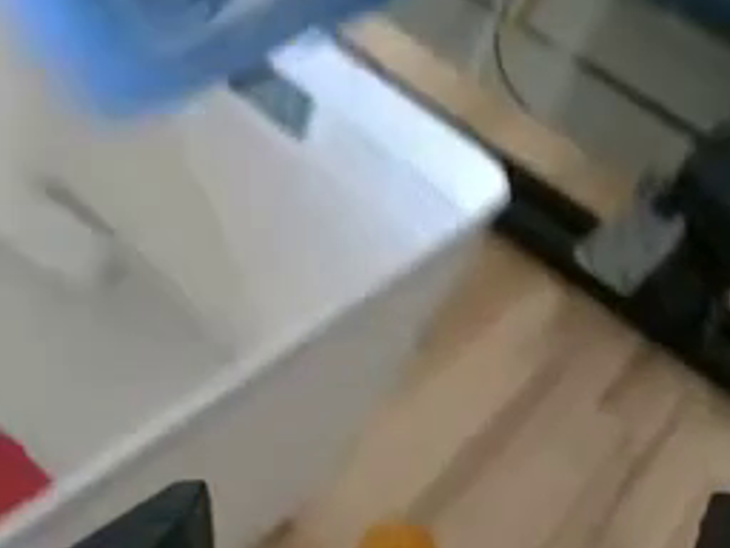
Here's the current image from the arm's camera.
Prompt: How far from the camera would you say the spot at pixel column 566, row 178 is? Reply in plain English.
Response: Around 78.5 cm.

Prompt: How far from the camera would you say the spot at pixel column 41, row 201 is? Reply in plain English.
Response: Around 57.8 cm.

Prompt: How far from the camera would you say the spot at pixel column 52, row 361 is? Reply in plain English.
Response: Around 51.0 cm.

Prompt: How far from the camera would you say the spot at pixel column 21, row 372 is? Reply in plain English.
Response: Around 49.9 cm.

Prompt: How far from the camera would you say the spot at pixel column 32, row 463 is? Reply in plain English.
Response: Around 44.0 cm.

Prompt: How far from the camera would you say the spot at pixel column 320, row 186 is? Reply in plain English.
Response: Around 45.6 cm.

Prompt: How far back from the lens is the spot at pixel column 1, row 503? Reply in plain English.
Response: Its depth is about 41.6 cm.

